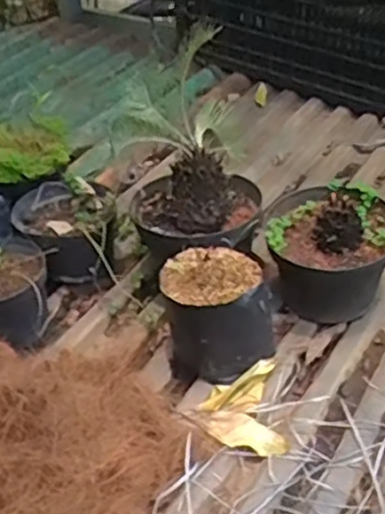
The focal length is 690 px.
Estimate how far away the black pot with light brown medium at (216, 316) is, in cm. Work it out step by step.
Edge pixels: (216, 246), (216, 384)
Real span ≈ 20.8 cm
Span in the image = 384 − 246 = 138 px
Depth = focal length × real span / span in the image = 690 × 20.8 / 138 = 104.0 cm
